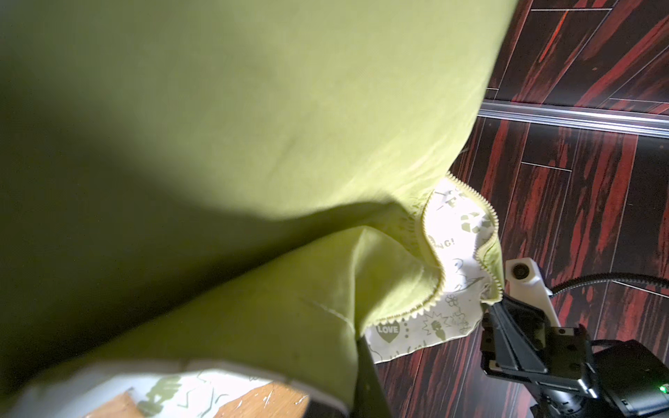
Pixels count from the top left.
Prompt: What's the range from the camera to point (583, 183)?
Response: Roughly 55.6cm from the viewpoint.

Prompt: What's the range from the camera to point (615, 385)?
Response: Roughly 19.5cm from the viewpoint.

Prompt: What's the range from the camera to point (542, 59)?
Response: Roughly 47.7cm from the viewpoint.

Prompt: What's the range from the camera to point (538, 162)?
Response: Roughly 60.1cm from the viewpoint.

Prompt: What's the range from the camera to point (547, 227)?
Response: Roughly 56.9cm from the viewpoint.

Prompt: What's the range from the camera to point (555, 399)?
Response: Roughly 22.0cm from the viewpoint.

